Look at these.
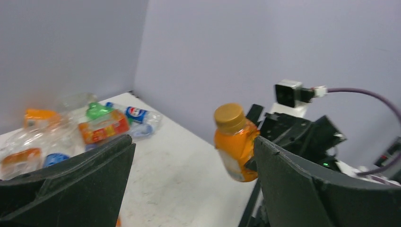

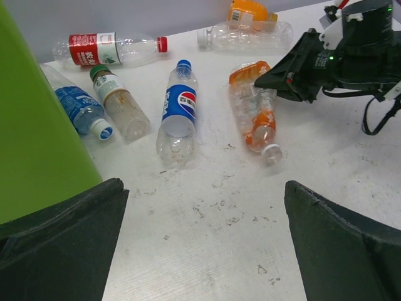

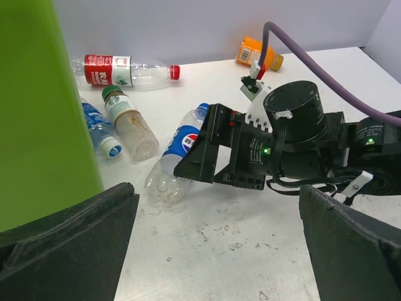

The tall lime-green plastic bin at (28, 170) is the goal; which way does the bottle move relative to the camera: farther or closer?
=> closer
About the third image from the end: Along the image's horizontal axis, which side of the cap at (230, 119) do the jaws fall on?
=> left
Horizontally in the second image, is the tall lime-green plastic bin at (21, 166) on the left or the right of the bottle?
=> left
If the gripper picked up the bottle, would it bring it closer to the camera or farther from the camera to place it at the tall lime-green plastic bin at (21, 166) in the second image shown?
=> closer
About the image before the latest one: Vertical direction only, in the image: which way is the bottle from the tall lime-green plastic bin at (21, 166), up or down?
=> up
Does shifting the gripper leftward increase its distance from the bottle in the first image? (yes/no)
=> Yes
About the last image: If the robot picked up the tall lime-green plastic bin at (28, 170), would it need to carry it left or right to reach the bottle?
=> right
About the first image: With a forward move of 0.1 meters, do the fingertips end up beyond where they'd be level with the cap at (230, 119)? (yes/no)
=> Yes
